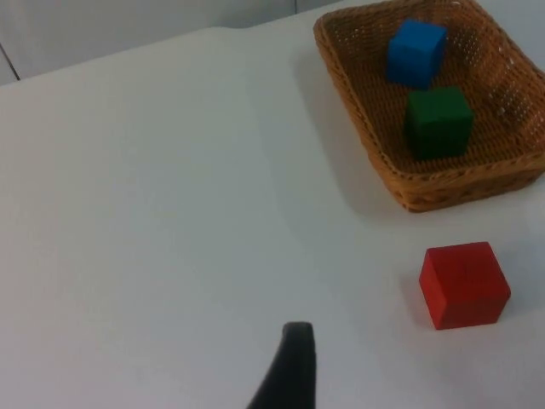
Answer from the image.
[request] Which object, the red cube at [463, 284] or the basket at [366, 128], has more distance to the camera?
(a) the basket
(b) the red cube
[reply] (a) the basket
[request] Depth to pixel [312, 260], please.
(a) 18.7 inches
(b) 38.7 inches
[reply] (a) 18.7 inches
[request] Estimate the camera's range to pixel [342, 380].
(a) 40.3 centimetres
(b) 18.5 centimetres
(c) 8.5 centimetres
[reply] (a) 40.3 centimetres
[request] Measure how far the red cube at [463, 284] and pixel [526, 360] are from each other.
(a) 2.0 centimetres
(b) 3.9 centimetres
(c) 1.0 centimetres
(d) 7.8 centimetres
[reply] (d) 7.8 centimetres
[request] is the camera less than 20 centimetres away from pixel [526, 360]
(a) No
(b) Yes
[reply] (a) No
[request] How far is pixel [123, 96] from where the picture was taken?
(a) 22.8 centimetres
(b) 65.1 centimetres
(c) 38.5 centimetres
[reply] (b) 65.1 centimetres
